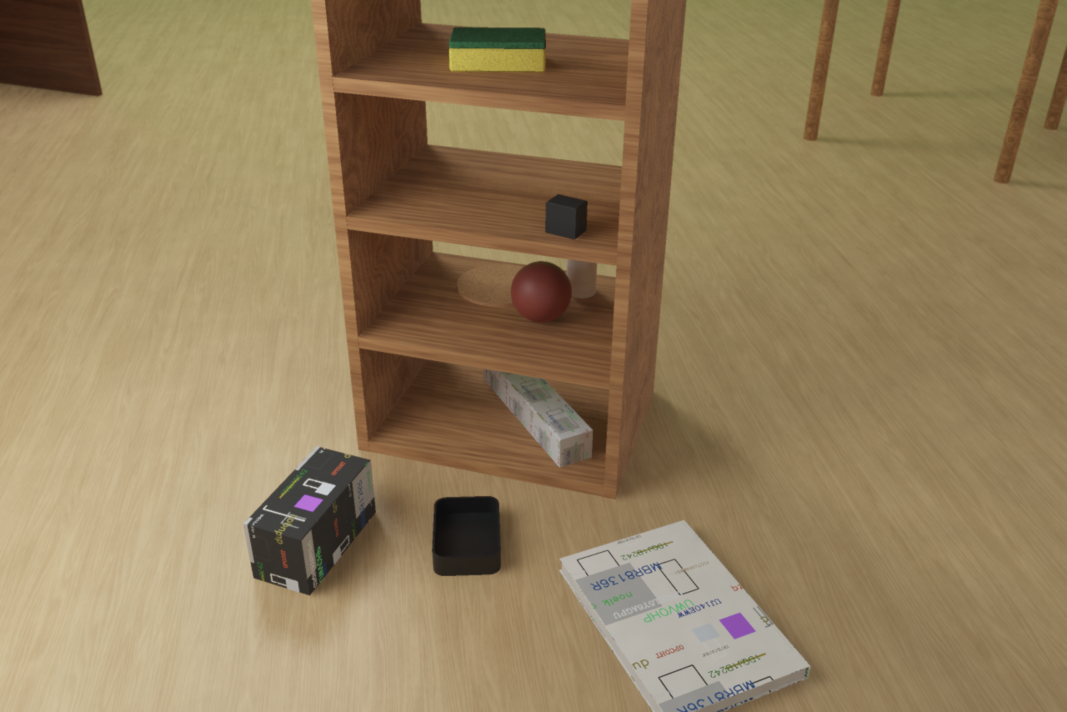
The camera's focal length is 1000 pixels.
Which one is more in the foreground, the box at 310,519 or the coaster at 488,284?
The box.
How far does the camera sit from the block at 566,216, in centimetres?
94.6 cm.
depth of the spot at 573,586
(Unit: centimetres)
96.5 cm.
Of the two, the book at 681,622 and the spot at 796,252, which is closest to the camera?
The book at 681,622.
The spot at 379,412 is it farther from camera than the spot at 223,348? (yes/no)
No.
